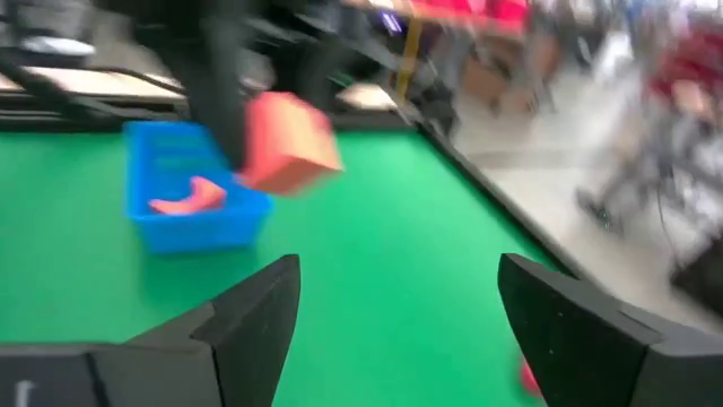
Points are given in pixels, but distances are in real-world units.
> Give me the direct distance from the point at (418, 88) to the point at (574, 18). Write numbers in words.
four feet
> Is the distance from the camera to the point at (574, 18) smaller than the distance from the camera to the point at (523, 110)? Yes or no?
yes
> For the log: distance between the point at (447, 205) and the point at (519, 166)? Write numbers in words.
seven feet
> What's the camera depth reading for the point at (122, 241)? Write numbers in words.
one foot
> dist the point at (523, 110) to the point at (122, 241)? Write numbers in words.
twelve feet
